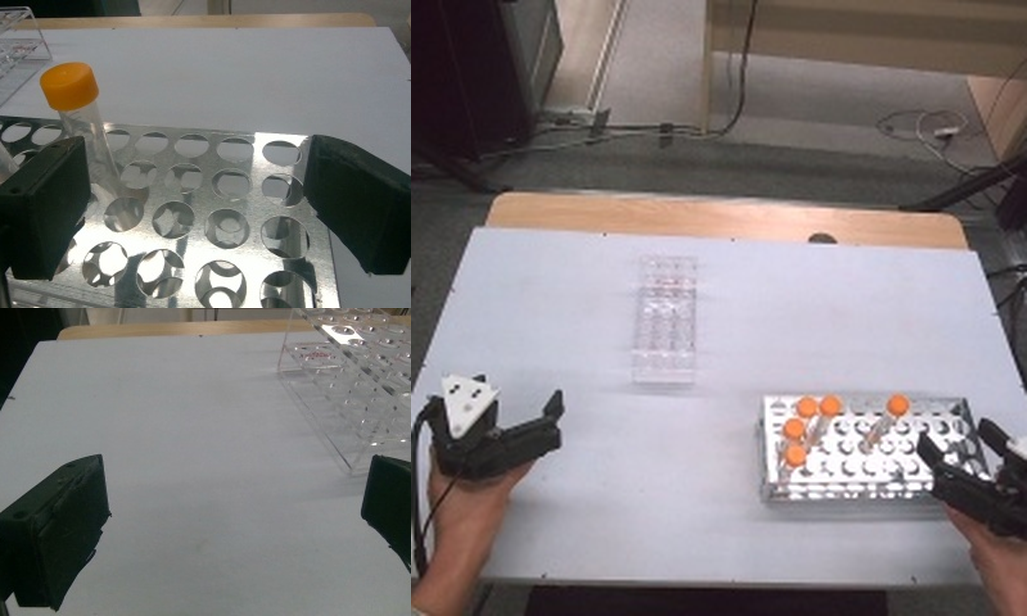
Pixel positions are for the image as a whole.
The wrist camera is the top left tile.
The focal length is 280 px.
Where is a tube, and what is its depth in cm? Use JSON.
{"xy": [68, 84], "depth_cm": 10.8}
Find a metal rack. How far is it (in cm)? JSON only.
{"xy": [194, 217], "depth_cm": 12.2}
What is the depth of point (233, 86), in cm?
31.3
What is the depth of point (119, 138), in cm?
17.1
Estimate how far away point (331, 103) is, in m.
0.275
